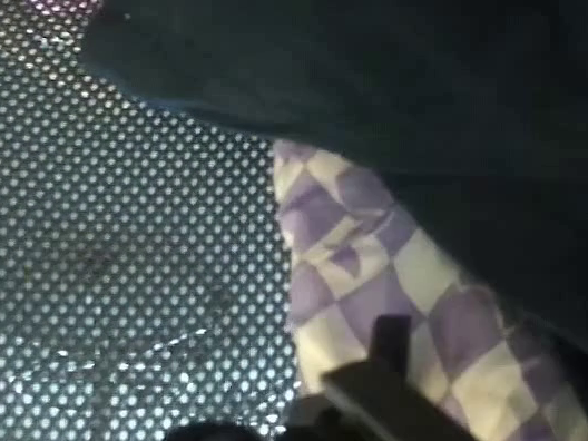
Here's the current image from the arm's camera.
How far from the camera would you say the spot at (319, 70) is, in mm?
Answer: Estimated at 148 mm.
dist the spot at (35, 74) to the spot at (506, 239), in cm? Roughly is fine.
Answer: Straight line: 17 cm.
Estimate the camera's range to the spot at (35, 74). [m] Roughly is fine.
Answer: It's roughly 0.26 m from the lens.
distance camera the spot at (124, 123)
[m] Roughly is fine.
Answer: It's roughly 0.25 m from the lens.
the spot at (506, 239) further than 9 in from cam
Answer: no
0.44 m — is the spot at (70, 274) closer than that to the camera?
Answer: yes
